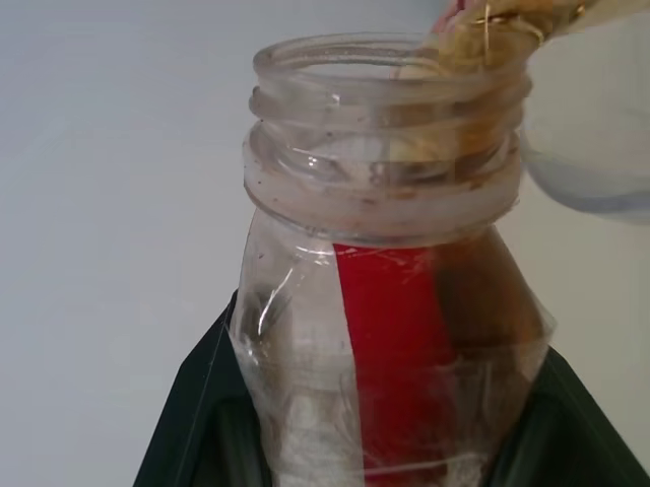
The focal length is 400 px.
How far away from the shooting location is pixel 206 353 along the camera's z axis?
0.064 metres

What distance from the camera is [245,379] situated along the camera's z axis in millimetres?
68

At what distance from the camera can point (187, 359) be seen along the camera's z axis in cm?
6.4

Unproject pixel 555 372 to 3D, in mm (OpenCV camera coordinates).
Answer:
(37, 20, 65)

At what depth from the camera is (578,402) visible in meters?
0.064

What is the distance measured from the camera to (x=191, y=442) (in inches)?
2.23

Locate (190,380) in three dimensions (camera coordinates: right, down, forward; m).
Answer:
(-0.021, 0.021, 0.062)

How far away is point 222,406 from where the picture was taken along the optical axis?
0.061 metres

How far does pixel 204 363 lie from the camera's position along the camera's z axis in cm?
6.4

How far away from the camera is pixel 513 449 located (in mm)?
76

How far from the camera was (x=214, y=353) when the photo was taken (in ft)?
0.212

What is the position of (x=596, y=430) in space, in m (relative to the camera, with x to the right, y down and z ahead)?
(0.047, 0.032, 0.070)
